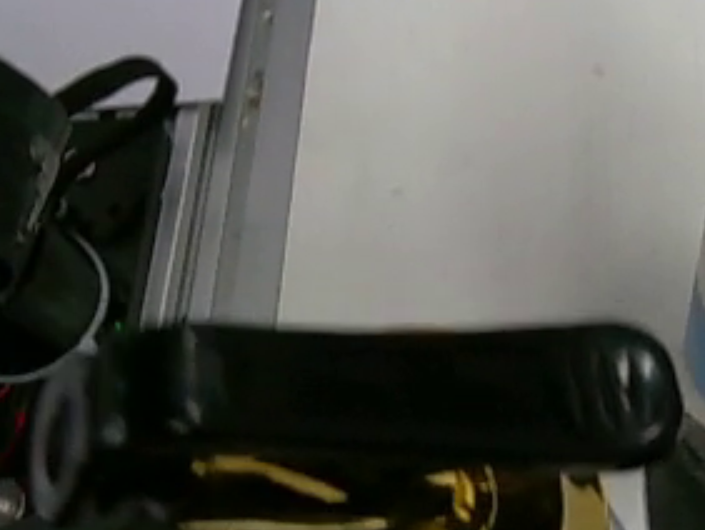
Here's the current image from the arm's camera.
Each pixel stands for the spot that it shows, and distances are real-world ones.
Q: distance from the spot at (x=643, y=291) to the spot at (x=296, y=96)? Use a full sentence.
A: The straight-line distance between the spot at (x=643, y=291) and the spot at (x=296, y=96) is 7.3 in.
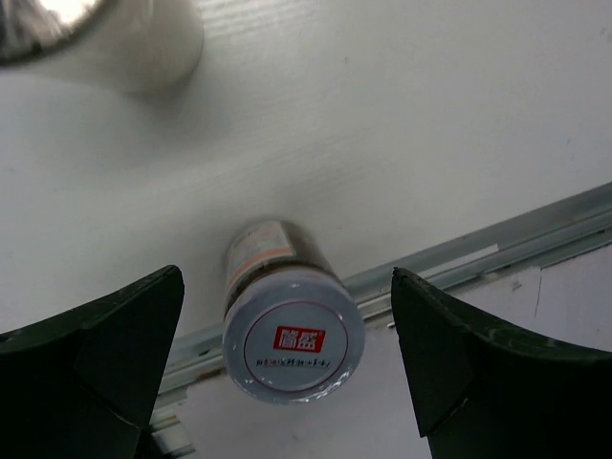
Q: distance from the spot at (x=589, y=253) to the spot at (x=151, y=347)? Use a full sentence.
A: The straight-line distance between the spot at (x=589, y=253) and the spot at (x=151, y=347) is 12.4 in.
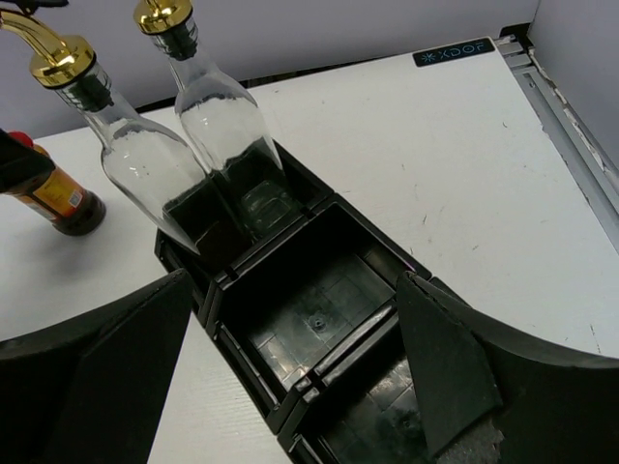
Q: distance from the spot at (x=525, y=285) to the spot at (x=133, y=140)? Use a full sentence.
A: The straight-line distance between the spot at (x=525, y=285) and the spot at (x=133, y=140) is 14.1 in.
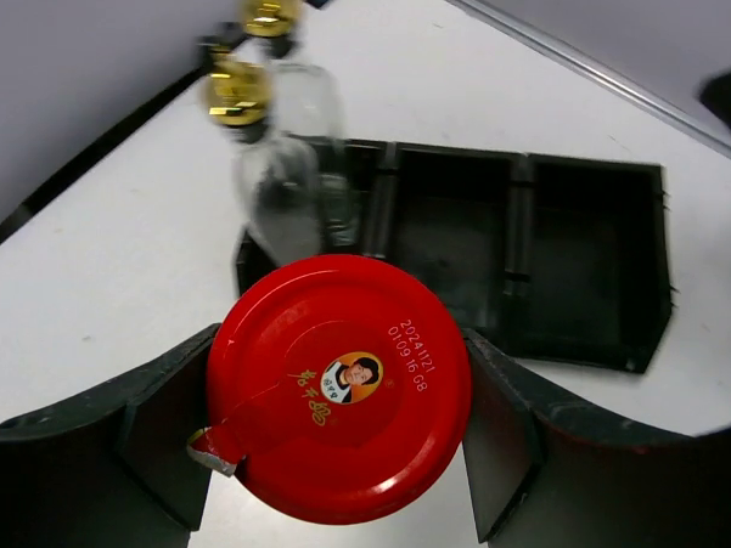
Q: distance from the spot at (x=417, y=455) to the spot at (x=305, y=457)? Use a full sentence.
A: The straight-line distance between the spot at (x=417, y=455) and the spot at (x=305, y=457) is 1.0 in.
